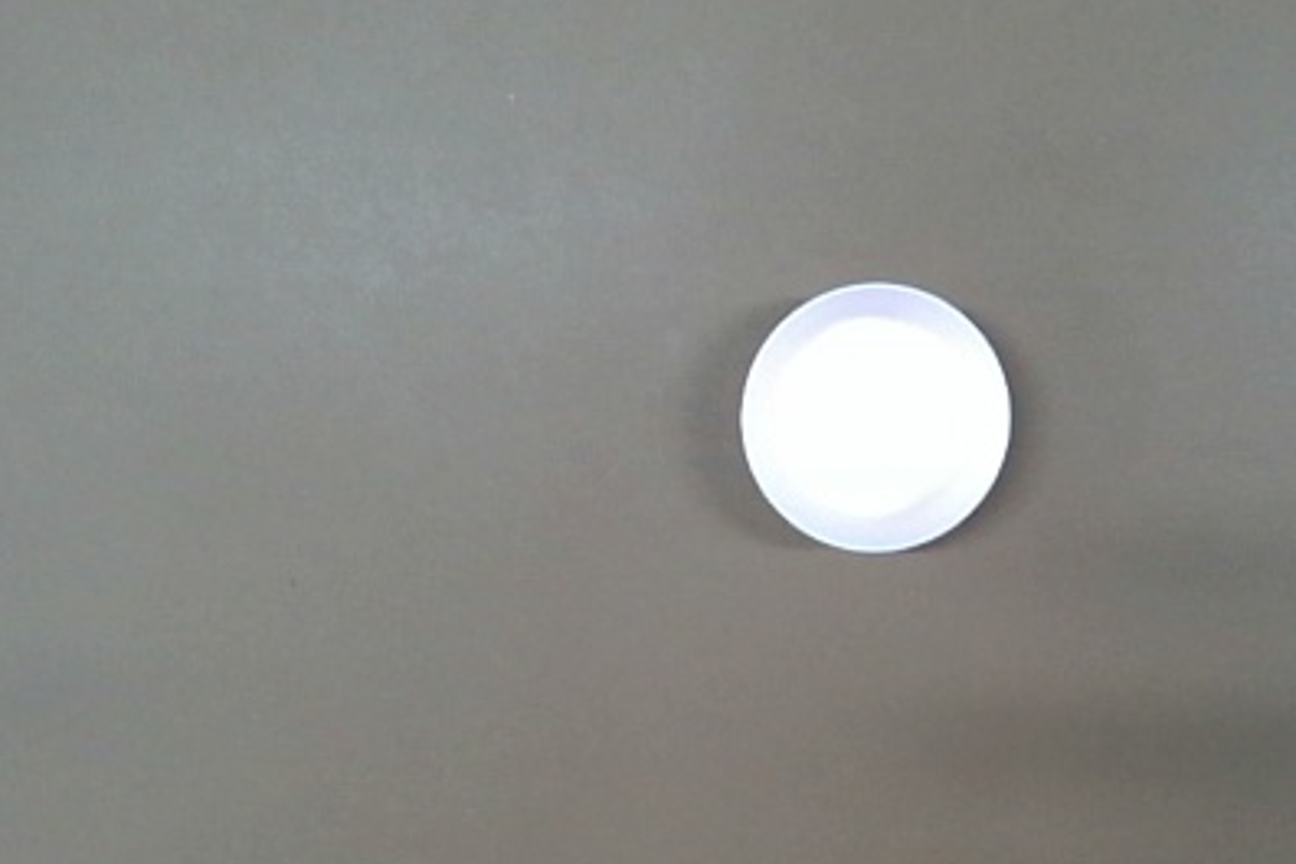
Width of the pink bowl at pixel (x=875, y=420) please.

12.6 cm

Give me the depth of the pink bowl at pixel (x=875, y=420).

60.4 cm

